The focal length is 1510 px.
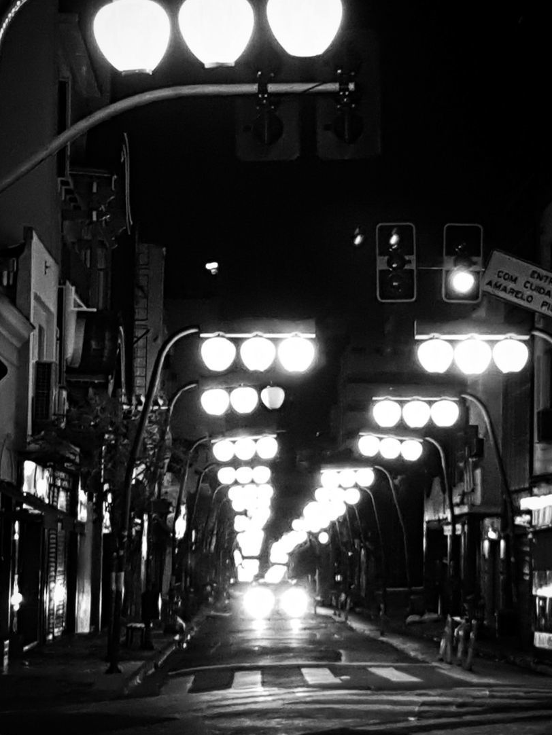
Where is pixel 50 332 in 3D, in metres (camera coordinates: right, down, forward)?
(-6.00, -0.93, 40.35)

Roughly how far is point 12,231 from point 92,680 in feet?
47.0

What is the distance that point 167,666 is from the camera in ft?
114

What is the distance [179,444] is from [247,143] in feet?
163

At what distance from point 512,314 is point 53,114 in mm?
17537

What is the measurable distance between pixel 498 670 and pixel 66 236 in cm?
2013

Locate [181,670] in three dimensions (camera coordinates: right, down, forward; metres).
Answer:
(-2.07, 6.62, 33.08)

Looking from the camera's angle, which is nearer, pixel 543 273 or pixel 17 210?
pixel 543 273

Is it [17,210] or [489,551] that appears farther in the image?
[489,551]

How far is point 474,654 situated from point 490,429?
602cm

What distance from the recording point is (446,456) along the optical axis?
6626 centimetres

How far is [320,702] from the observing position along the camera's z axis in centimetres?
2224

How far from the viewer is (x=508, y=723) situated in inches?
731

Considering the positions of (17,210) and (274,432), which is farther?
(274,432)

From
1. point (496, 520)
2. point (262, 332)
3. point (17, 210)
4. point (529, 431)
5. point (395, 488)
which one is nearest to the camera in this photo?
point (262, 332)

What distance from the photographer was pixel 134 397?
56617mm

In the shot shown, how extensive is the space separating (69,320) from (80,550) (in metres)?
8.98

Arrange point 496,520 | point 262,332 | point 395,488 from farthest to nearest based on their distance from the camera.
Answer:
point 395,488 > point 496,520 > point 262,332

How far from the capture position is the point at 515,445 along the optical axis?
50916 mm

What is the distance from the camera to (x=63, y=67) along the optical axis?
142 feet

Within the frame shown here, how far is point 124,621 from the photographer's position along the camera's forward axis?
48.5 meters

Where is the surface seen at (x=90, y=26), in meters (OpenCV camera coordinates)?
(-1.59, -2.91, 12.97)

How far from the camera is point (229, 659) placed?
36600 millimetres
